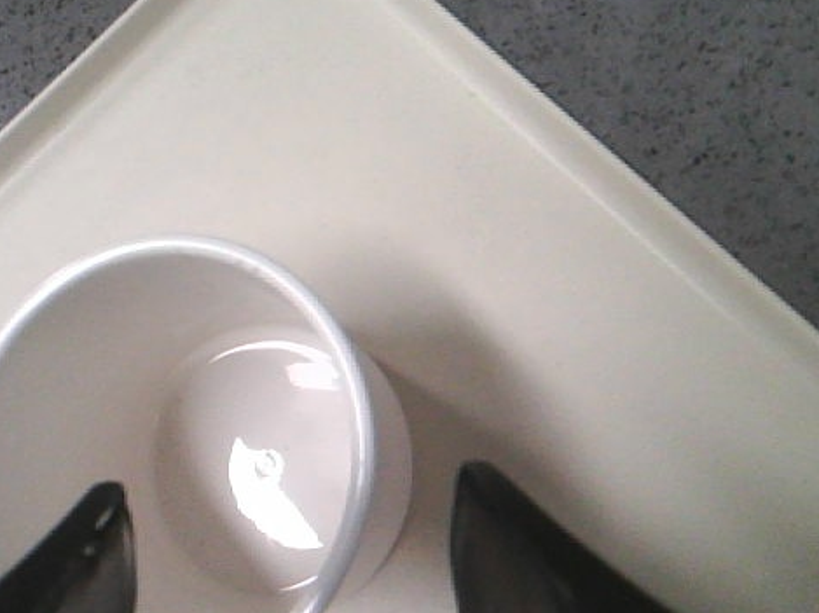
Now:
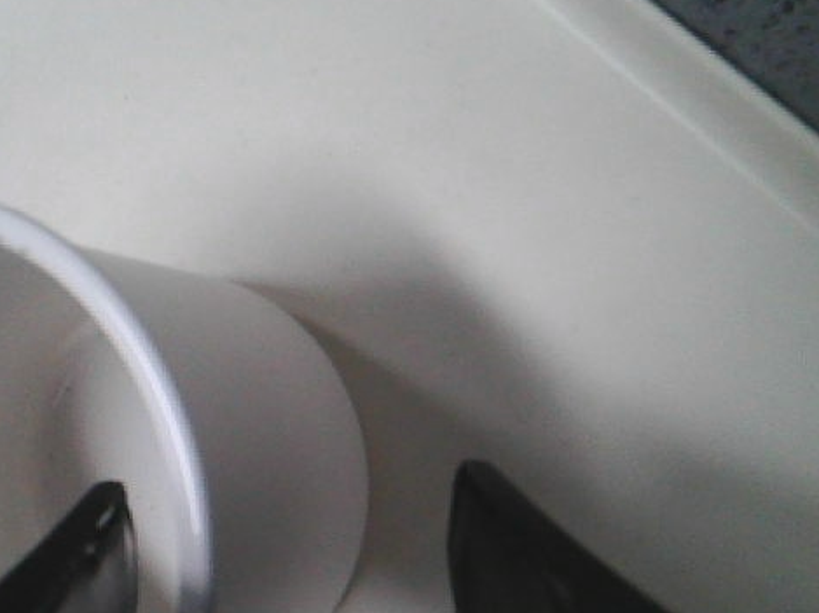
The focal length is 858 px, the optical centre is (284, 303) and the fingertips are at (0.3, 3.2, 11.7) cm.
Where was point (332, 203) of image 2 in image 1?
[387, 271]
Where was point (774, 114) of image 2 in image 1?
[689, 229]
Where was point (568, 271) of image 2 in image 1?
[554, 326]
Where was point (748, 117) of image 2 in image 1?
[674, 231]
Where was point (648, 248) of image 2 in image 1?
[610, 313]
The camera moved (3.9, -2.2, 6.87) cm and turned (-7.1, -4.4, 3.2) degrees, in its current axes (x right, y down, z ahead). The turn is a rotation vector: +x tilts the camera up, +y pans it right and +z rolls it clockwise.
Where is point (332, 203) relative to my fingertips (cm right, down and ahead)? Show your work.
Same point in image 1: (387, 271)
Lens distortion: small
Without the rotation = (387, 271) rotated by (7.1, 4.4, -3.2) degrees = (451, 155)
Parallax in x = 451 - 332 = 119 px
Pixels from centre = 451 - 284 = 167 px
Depth = (focal length * move right - pixels from centre * move ahead) / parallax = (858 * 3.9 - 167 * 6.87) / 119 = (3346.2 - 1147.29) / 119 = 2198.91 / 119 = 18.5 cm
Right of the camera = (x - centre x) * depth / focal length = (332 - 284) * 18.5 / 858 = 1.0 cm
Down from the camera = (y - centre y) * depth / focal length = (203 - 303) * 18.5 / 858 = -2.2 cm
From the fingertips = (right, down, depth) - fingertips = (1.0, -2.2, 18.5) - (0.3, 3.2, 11.7) = (0.7, -5.4, 6.8) cm
Between the fingers? no
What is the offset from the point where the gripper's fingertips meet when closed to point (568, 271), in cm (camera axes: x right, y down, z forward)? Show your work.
Same point in image 1: (554, 326)
Lens distortion: small
Without the rotation = (554, 326) rotated by (7.1, 4.4, -3.2) degrees = (628, 201)
Parallax in y = 201 - 271 = -70 px
Pixels from centre = 201 - 303 = -102 px
Depth = (focal length * move down - pixels from centre * move ahead) / parallax = (858 * (-2.2) - (-102) * 6.87) / (-70) = (-1887.6 - (-700.74)) / (-70) = -1186.86 / (-70) = 17.0 cm
Right of the camera = (x - centre x) * depth / focal length = (568 - 284) * 17.0 / 858 = 5.6 cm
Down from the camera = (y - centre y) * depth / focal length = (271 - 303) * 17.0 / 858 = -0.6 cm
From the fingertips = (right, down, depth) - fingertips = (5.6, -0.6, 17.0) - (0.3, 3.2, 11.7) = (5.3, -3.8, 5.3) cm
Between the fingers? no
